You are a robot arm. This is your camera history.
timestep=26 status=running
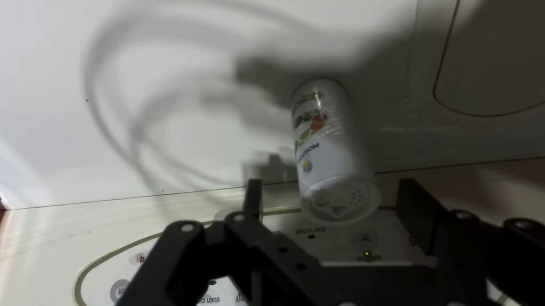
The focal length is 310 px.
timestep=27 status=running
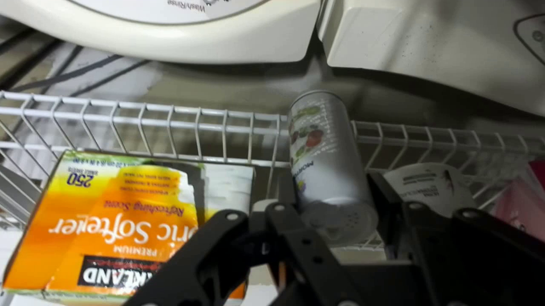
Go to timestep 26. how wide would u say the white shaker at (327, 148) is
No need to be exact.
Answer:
~37 mm
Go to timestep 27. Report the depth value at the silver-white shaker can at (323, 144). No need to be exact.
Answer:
~166 mm
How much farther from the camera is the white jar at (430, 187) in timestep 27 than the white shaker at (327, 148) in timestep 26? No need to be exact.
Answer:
134 mm
